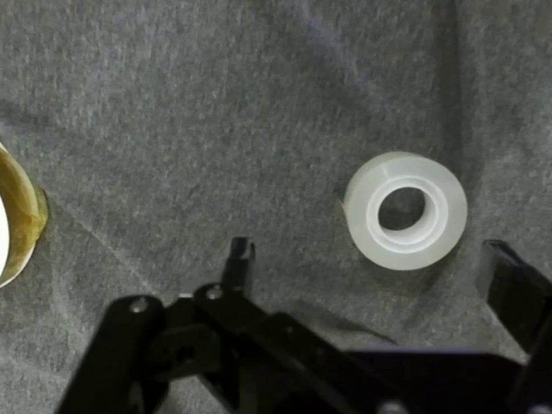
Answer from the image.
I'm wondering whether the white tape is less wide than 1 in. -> no
